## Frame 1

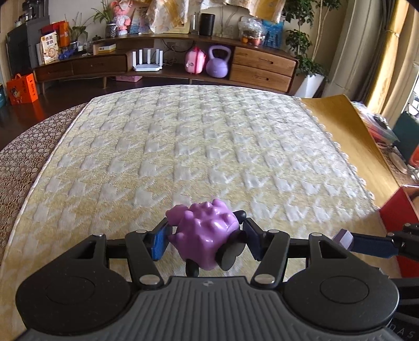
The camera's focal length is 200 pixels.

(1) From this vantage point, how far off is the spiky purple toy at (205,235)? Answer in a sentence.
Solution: Relative to the camera, the spiky purple toy at (205,235) sits at a depth of 116 mm.
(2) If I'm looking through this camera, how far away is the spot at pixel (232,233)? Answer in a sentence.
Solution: The distance between the lens and the spot at pixel (232,233) is 124 mm.
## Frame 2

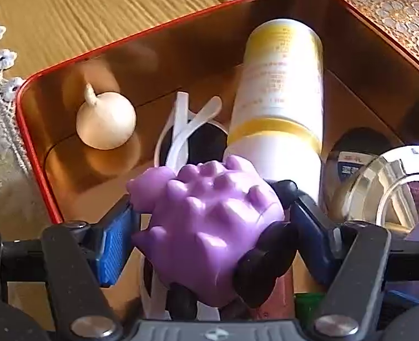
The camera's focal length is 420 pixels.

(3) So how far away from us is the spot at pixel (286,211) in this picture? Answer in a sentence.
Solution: Looking through the camera, the spot at pixel (286,211) is about 141 mm away.
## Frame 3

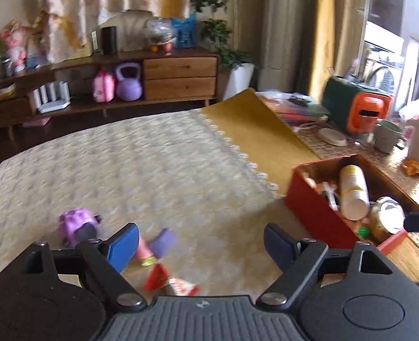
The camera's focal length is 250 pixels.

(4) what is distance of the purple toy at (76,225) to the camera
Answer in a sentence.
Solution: The estimated depth of the purple toy at (76,225) from the camera is 269 mm.
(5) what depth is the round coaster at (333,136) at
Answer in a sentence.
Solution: The distance from the camera to the round coaster at (333,136) comes out to 596 mm.
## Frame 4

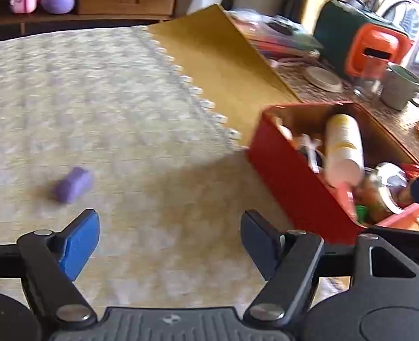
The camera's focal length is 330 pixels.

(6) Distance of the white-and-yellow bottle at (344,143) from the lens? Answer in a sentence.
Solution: The estimated depth of the white-and-yellow bottle at (344,143) from the camera is 367 mm.
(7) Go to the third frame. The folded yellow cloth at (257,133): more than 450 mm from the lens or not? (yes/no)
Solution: yes
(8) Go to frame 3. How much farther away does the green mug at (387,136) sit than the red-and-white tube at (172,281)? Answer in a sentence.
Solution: The range offset of the green mug at (387,136) beyond the red-and-white tube at (172,281) is 296 mm.
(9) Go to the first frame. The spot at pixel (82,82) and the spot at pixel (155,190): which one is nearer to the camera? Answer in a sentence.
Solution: Between the spot at pixel (155,190) and the spot at pixel (82,82), the nearer to the camera turns out to be the spot at pixel (155,190).
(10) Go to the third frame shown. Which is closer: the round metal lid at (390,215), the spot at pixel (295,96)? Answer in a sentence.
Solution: The round metal lid at (390,215) and the spot at pixel (295,96) differ in depth, and the closer of them is the round metal lid at (390,215).
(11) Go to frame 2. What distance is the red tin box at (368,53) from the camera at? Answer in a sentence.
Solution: From the lens, the red tin box at (368,53) is about 216 mm away.
